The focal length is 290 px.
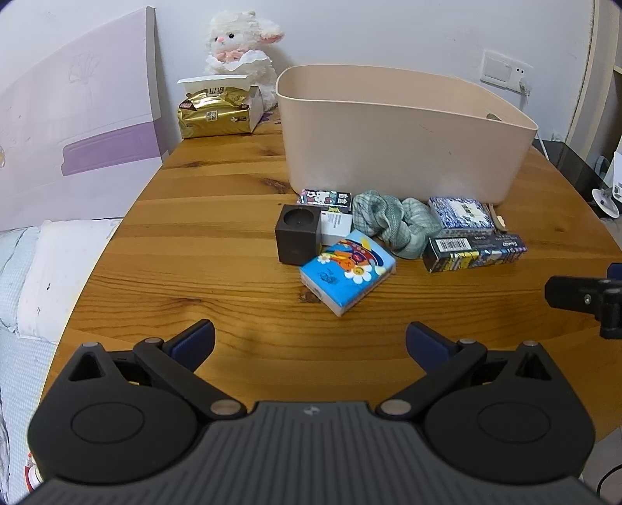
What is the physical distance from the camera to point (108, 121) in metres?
0.533

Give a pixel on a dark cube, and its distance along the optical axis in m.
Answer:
(297, 239), 0.225 m

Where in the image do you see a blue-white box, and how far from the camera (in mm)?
(461, 214), 269 mm

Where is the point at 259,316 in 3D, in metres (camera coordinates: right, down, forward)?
(-0.040, 0.048, 0.221)

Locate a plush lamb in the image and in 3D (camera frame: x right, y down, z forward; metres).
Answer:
[241, 43], at (-0.134, -0.404, 0.436)

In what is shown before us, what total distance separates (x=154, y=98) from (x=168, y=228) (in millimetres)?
466

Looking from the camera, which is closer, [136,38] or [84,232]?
[136,38]

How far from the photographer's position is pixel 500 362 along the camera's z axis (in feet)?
0.255

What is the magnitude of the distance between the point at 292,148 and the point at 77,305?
0.274m

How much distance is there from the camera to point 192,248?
27.3cm

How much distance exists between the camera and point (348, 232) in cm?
26.3

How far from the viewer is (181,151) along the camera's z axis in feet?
1.418

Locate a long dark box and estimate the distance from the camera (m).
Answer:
(474, 253), 0.232 m

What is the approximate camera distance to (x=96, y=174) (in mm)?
619

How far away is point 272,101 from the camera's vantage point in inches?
20.85

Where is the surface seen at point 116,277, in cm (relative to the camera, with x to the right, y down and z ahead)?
(-20.0, 2.4, 24.8)

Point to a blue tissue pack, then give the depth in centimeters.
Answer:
[348, 272], 22.1 centimeters

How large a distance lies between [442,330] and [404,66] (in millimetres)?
617

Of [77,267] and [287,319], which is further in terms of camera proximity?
[77,267]

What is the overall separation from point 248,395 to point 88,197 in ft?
2.749

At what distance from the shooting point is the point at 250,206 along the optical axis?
316 mm

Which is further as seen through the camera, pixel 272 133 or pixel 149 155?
pixel 149 155

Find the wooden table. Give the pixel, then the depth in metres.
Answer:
[218, 249], 0.272 metres
